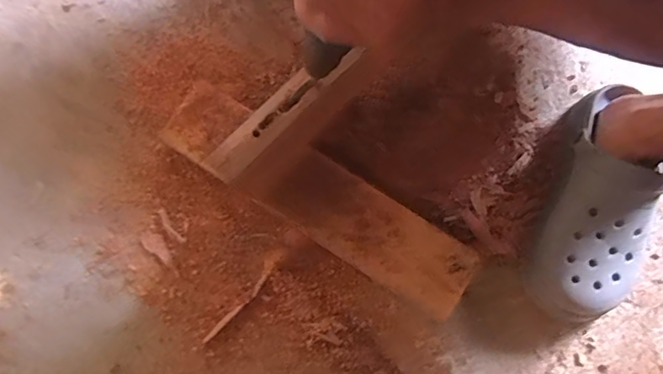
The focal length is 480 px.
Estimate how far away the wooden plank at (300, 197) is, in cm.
52.8
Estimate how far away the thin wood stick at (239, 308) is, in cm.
51.6
